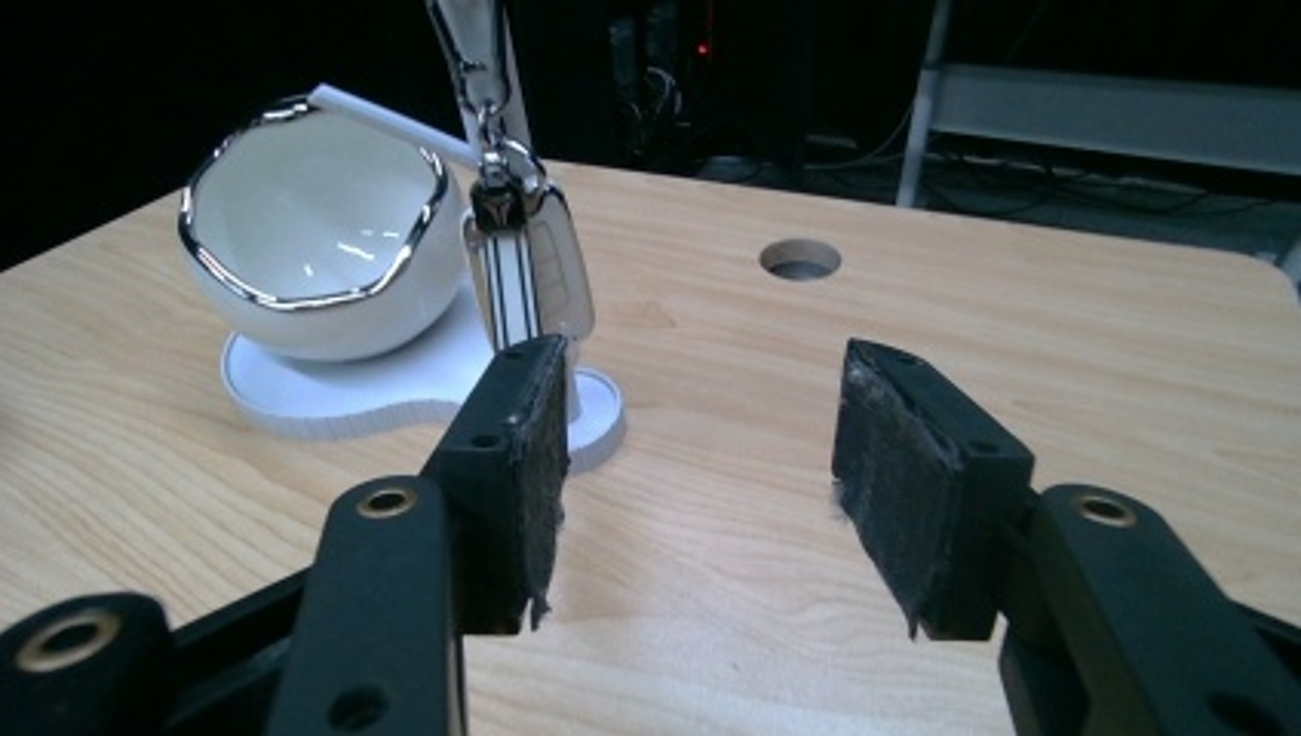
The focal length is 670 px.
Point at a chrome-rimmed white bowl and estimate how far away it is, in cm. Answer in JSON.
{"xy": [317, 200], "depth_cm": 36.5}
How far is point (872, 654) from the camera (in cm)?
22.4
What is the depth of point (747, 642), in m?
0.230
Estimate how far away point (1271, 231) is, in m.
1.556
